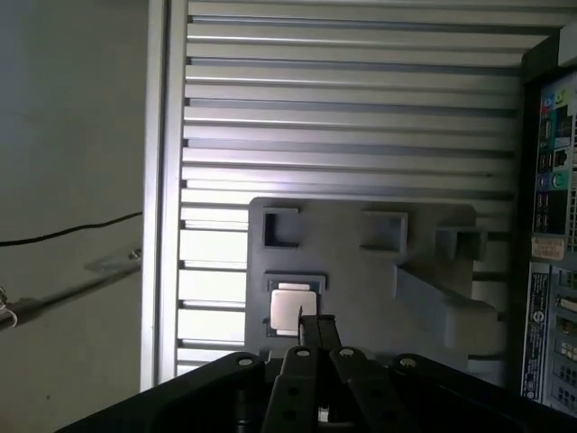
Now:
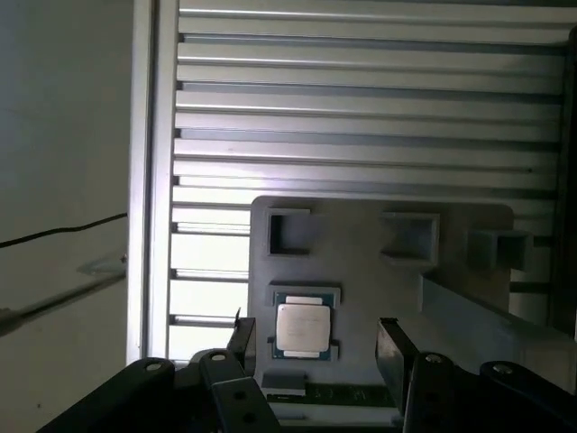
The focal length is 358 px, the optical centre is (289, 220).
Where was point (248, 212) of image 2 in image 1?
[246, 211]
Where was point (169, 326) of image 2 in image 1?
[178, 310]
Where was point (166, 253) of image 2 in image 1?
[175, 247]
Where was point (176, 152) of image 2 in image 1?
[184, 159]
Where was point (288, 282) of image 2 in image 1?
[281, 271]
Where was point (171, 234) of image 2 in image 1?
[180, 230]
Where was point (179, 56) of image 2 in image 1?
[187, 76]
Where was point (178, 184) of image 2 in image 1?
[186, 187]
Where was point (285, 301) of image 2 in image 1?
[278, 288]
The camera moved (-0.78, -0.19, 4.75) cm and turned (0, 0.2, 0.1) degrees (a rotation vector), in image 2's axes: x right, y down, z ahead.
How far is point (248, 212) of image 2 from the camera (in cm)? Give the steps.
In image 1: (246, 211)
Lens distortion: small
Corrected for the turn = (246, 211) rotated by (0, -0.2, -0.1) degrees = (245, 211)
Disparity in x = 245 - 248 = -3 px, too small to triangulate
Depth ~ 30.1 cm
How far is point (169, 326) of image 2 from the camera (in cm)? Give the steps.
In image 1: (178, 310)
Lens distortion: small
Corrected for the turn = (178, 310) rotated by (0, -0.2, -0.1) degrees = (177, 310)
Disparity in y = 310 - 326 = -16 px
Pixels from centre = 310 - 220 = 90 px
Depth = (focal length * move down - pixels from centre * move ahead) / disparity = (358 * (-0.19) - 90 * 4.75) / (-16) = (-68.02 - 427.5) / (-16) = -495.52 / (-16) = 31.0 cm
